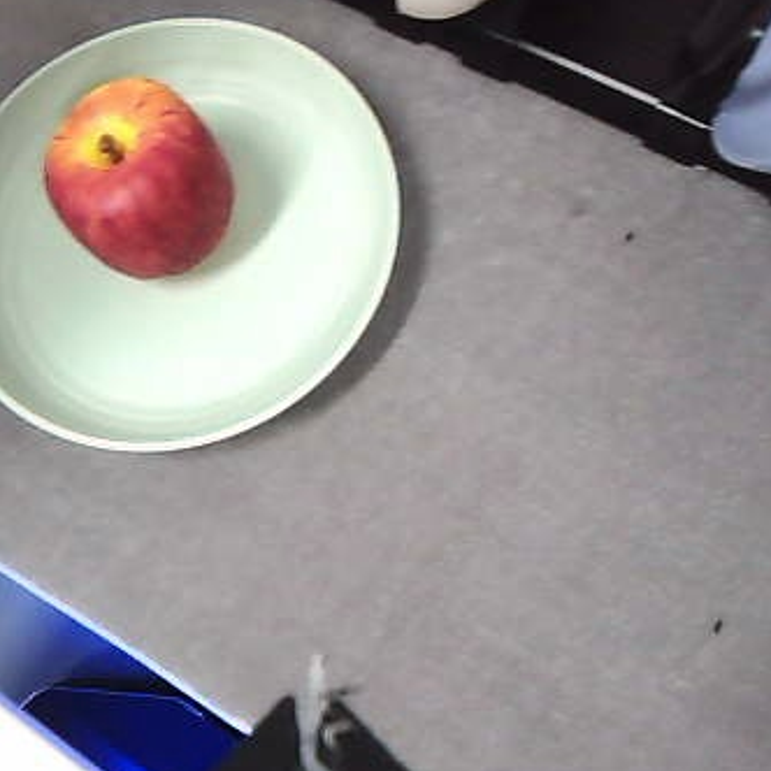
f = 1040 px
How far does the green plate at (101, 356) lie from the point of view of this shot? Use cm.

45.8 centimetres.

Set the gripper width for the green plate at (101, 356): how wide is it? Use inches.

8.0 inches.

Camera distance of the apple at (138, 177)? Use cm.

40.0 centimetres.

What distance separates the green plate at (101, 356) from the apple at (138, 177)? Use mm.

86 millimetres.

